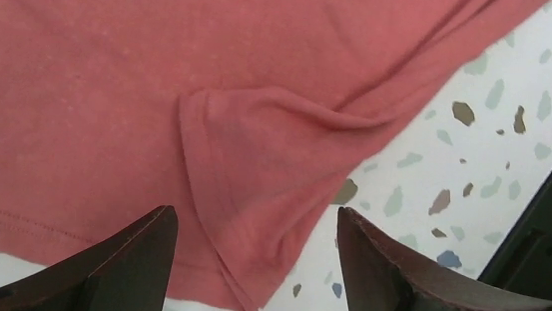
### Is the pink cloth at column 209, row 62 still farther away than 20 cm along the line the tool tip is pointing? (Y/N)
N

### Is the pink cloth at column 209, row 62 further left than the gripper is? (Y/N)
Y

